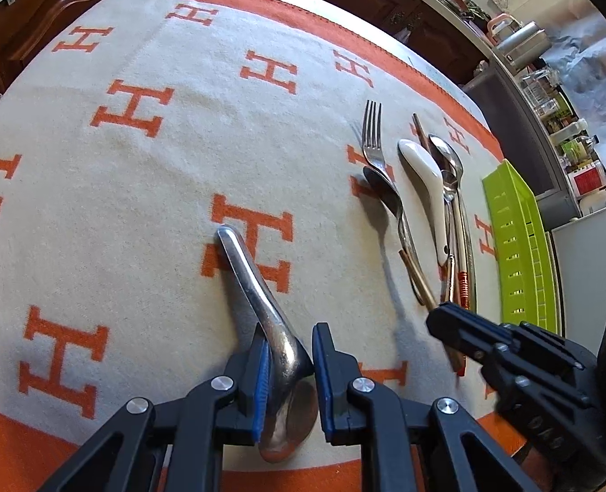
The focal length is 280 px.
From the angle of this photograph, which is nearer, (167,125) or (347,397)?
(347,397)

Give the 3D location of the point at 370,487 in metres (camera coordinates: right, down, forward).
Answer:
(0.016, 0.053, 0.043)

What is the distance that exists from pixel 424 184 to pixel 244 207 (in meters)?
0.15

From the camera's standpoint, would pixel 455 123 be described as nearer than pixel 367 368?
No

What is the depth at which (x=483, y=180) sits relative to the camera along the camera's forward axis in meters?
0.31

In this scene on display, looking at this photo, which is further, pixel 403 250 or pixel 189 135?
pixel 403 250

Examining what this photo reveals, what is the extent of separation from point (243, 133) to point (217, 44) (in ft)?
0.35

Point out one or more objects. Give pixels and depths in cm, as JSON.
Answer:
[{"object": "steel soup spoon", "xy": [264, 313], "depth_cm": 11.4}]

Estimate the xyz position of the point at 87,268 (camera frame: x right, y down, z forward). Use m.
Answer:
(-0.099, 0.009, 0.099)

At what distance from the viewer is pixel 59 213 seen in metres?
0.10

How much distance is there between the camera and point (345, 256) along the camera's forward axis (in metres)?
0.17

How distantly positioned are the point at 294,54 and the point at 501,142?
846 millimetres

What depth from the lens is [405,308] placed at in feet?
0.57

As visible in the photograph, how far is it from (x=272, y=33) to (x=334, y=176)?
175 mm

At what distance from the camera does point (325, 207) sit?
0.554 feet

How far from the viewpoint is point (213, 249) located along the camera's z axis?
130mm

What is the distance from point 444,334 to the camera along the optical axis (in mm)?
136

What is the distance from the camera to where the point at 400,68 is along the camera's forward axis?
309 mm
